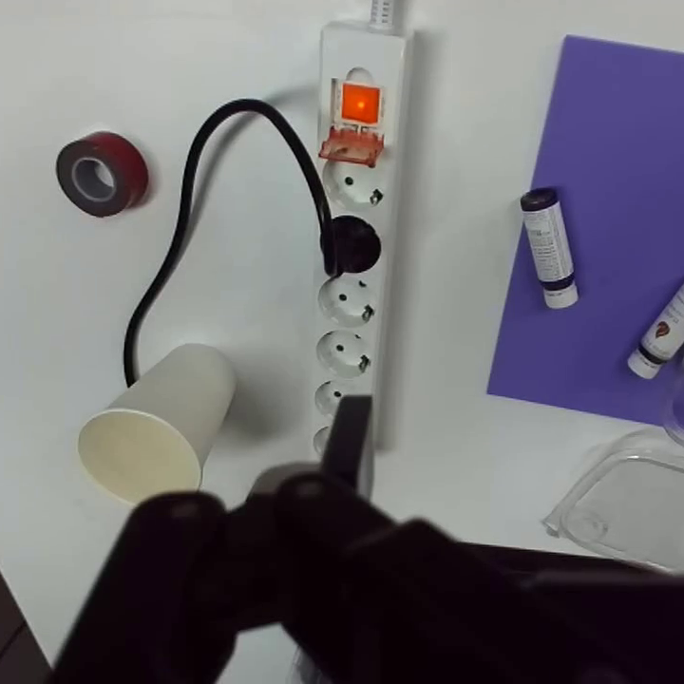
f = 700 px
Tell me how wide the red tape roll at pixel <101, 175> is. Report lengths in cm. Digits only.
5.7

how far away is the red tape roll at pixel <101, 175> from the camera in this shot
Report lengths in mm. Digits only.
469

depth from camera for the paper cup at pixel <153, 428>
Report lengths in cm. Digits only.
45.9

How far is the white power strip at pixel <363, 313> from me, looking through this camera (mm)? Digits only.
488

